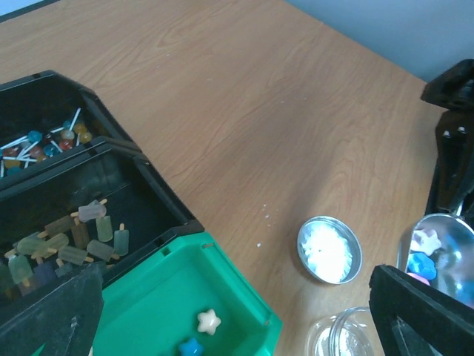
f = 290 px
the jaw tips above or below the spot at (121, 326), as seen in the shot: Above.
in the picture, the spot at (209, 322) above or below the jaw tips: Below.
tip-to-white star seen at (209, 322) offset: 25 mm left, 173 mm down, 125 mm forward.
